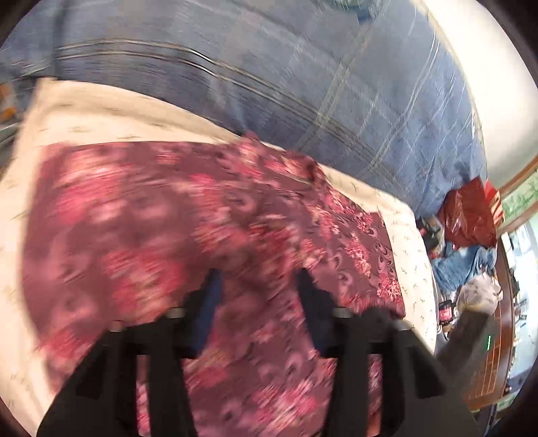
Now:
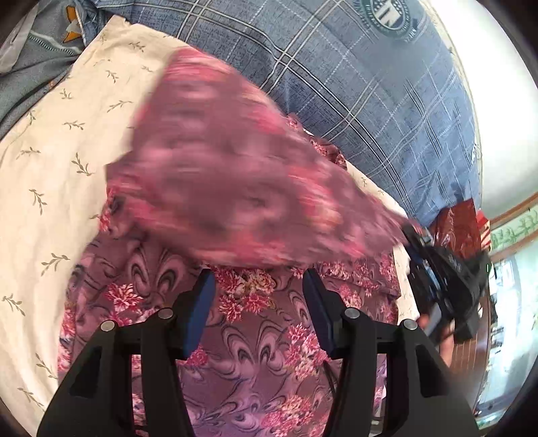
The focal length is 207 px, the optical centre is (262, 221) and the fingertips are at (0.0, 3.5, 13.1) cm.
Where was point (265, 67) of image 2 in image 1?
[204, 89]
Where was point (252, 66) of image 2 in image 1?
[190, 91]
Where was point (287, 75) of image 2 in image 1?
[233, 91]
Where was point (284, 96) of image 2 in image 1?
[237, 116]
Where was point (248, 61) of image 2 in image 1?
[184, 87]
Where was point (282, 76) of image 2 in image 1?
[227, 93]
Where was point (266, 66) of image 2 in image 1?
[205, 87]
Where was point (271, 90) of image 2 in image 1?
[220, 112]
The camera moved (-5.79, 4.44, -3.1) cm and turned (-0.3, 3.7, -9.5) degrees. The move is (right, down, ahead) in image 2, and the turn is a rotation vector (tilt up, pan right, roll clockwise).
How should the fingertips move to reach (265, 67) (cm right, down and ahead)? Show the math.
Match in image 1: (204, 89)
Lens distortion: too large to triangulate
Depth by eye ≈ 22.9 cm
Right of the camera ≈ 0.4 cm
Down from the camera ≈ -21.3 cm
Offset = (right, down, depth) − fingertips = (0.4, -21.3, 22.9) − (0.0, 3.5, 13.1) = (0.4, -24.8, 9.8) cm
Would closing now pinch that exact spot? no
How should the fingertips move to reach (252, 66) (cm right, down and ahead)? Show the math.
Match in image 1: (190, 91)
Lens distortion: too large to triangulate
Depth by eye ≈ 22.6 cm
Right of the camera ≈ -1.4 cm
Down from the camera ≈ -21.4 cm
Offset = (right, down, depth) − fingertips = (-1.4, -21.4, 22.6) − (0.0, 3.5, 13.1) = (-1.4, -24.9, 9.5) cm
Would closing now pinch that exact spot? no
